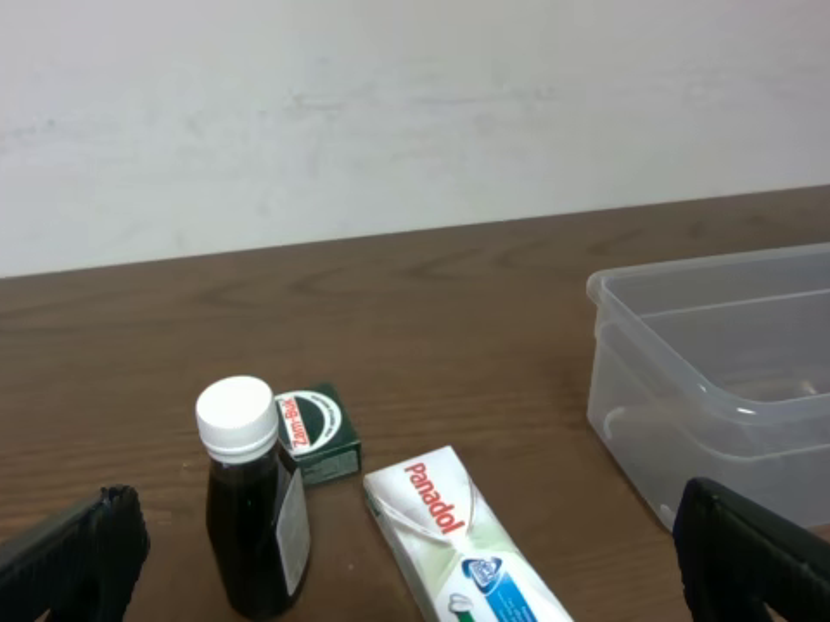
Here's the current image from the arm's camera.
(1) what in-plane offset gets the end effector aligned with the white Panadol box at pixel (474,584) in the wrist cam view
Solution: Right: 3.2cm / down: 13.0cm
(2) How much left-right adjustment before the fingers are lined up with the white cap?
Solution: Left: 5.8cm
(3) Left or right of the claw is the small green box at pixel (320,441)?
Solution: Left
(4) Tell me how to nudge the arm so it's aiming right at the bottle.
Solution: Left: 5.4cm / down: 9.6cm
(5) Along the line the hand is pointing, how far ahead of the fingertips does the small green box at pixel (320,441) lie?
Solution: Approximately 17.9cm
